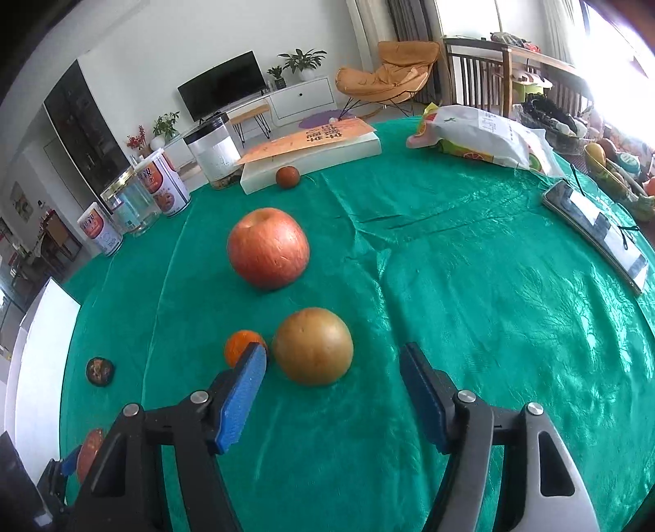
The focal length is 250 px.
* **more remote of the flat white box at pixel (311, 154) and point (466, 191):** The flat white box at pixel (311, 154)
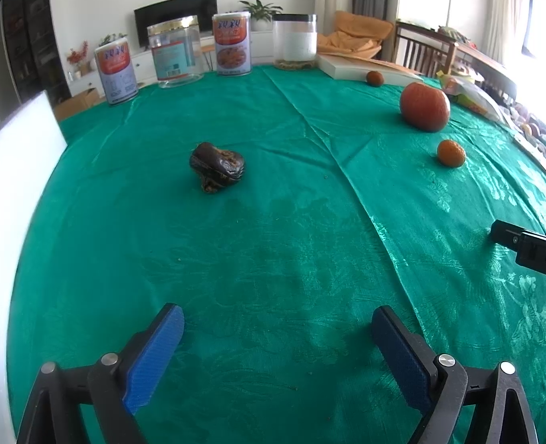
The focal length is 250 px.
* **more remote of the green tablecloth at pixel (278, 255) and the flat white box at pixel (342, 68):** The flat white box
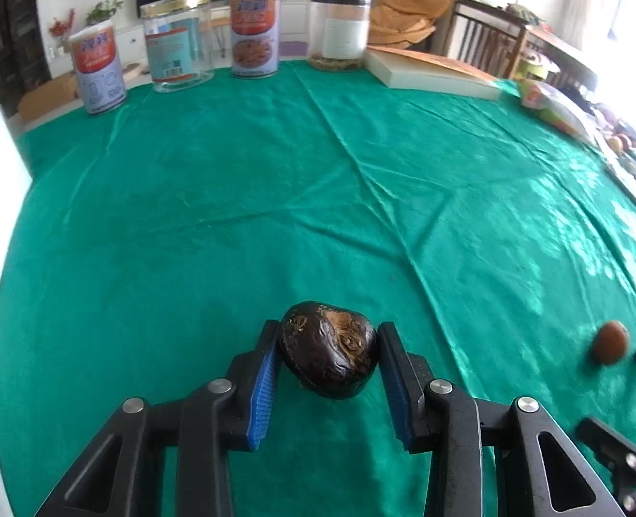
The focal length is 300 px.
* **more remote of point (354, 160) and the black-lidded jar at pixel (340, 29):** The black-lidded jar at pixel (340, 29)
